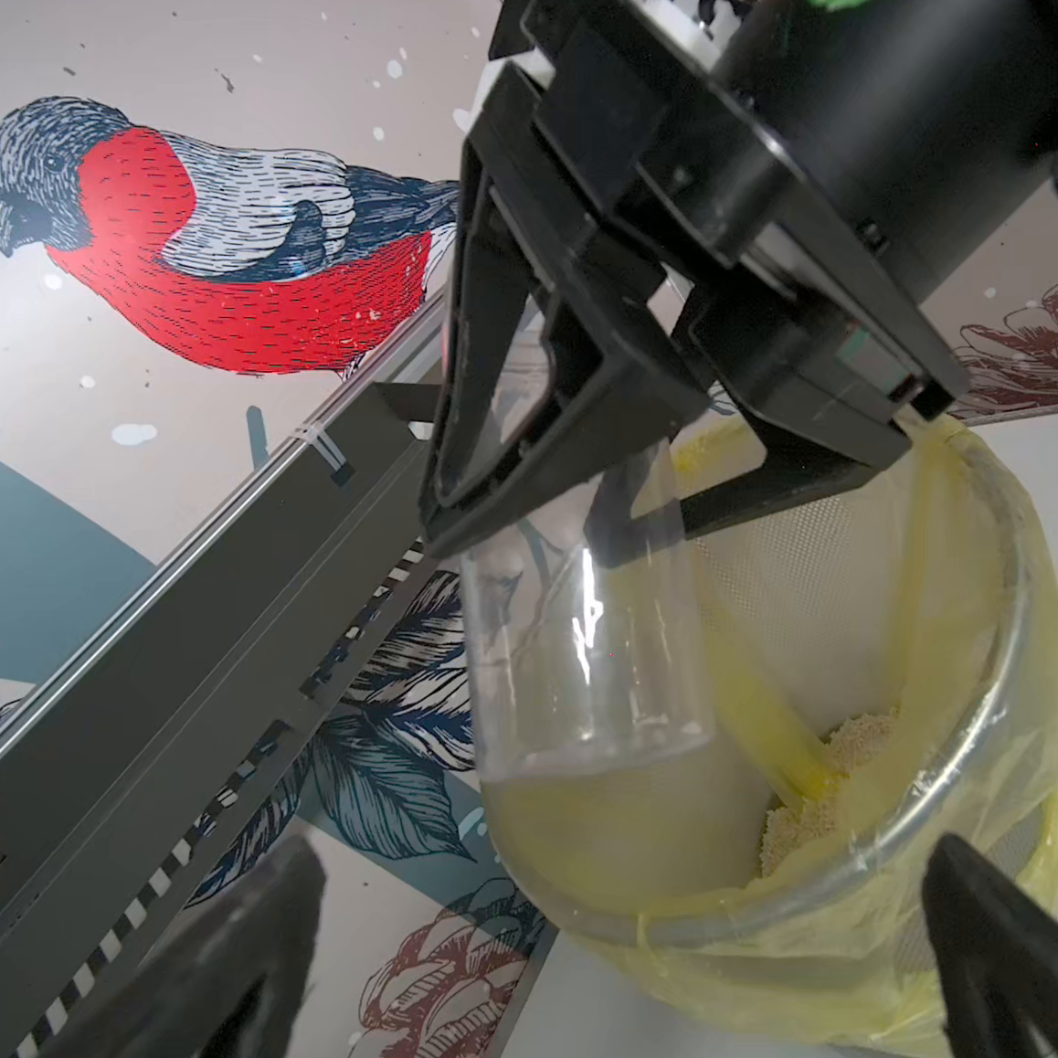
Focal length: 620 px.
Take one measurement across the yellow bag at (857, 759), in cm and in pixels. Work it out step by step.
Real size ≈ 18.7 cm
Edges: (654, 994), (1044, 544)
Apparent size = √((1044 - 654)² + (994 - 544)²) = 595 px
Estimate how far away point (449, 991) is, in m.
0.530
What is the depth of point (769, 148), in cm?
6.9
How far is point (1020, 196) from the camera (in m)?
0.099
